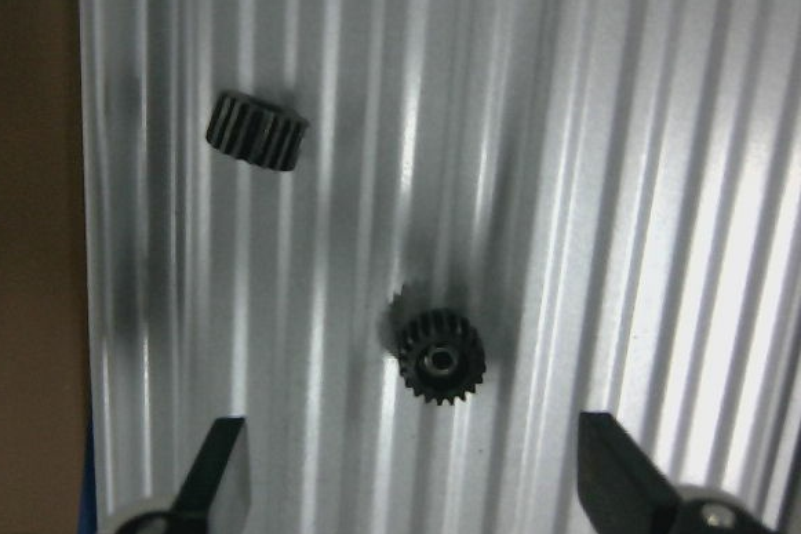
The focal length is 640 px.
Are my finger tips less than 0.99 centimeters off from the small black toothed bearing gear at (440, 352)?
no
